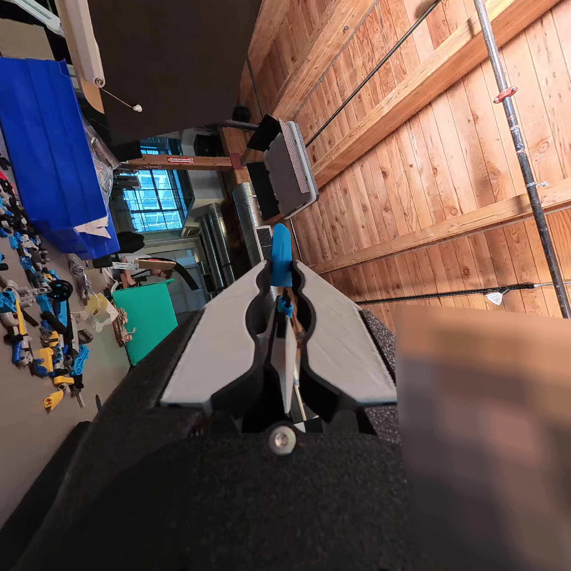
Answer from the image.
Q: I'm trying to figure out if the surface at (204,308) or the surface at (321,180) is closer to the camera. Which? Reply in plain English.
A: The surface at (204,308) is the nearer one.
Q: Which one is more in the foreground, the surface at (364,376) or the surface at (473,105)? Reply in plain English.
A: Looks like the surface at (364,376).
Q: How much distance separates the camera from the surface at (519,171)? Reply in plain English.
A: It's roughly 6.1 feet from the lens.
